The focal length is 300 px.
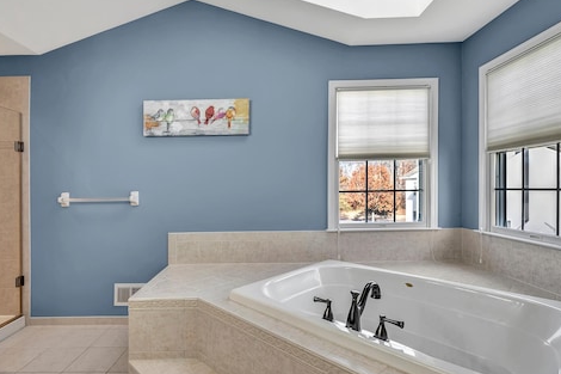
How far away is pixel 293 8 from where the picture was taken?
2114mm

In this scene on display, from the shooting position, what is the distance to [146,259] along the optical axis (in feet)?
7.68

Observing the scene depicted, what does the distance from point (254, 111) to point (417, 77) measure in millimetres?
1316

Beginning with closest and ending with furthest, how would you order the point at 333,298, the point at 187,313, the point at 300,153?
the point at 187,313, the point at 333,298, the point at 300,153

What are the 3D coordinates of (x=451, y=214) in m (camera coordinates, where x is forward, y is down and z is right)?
(2.56, 0.22, 1.35)

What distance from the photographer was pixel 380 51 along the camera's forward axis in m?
2.46

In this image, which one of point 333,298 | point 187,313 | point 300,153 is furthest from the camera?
point 300,153

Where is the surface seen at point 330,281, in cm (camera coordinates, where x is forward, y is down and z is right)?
(209, 63, 32)

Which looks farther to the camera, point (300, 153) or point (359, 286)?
point (300, 153)

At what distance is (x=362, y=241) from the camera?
2.48 meters

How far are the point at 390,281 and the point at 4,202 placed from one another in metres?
2.95

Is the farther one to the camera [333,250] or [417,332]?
[333,250]

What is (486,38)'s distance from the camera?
7.40ft

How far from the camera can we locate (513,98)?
2.05 m

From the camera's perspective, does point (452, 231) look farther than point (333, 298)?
Yes

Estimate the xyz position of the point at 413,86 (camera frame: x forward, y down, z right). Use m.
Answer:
(2.47, -0.79, 1.03)

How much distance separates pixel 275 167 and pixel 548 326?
5.71ft

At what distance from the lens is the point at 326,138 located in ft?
8.03

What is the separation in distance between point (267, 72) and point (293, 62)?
214mm

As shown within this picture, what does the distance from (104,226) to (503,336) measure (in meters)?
2.63

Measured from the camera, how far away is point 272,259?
2.42 meters

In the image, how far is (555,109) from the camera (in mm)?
1769

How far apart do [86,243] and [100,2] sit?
70.8 inches
